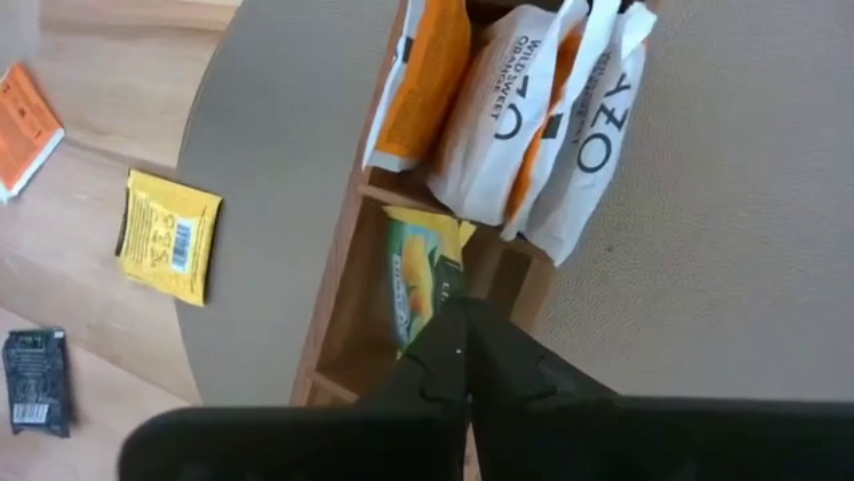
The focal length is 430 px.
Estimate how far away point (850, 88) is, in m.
0.145
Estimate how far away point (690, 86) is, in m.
0.160
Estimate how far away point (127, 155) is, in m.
0.264
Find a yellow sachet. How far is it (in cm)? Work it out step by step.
Location: (170, 214)
Opposite edges: (157, 288), (175, 183)
Size in pixels = √((175 − 157)² + (288 − 183)²) = 107 px
True size ≈ 6.4 cm
Depth = focal length × true size / size in pixels = 430 × 6.4 / 107 = 25.7 cm
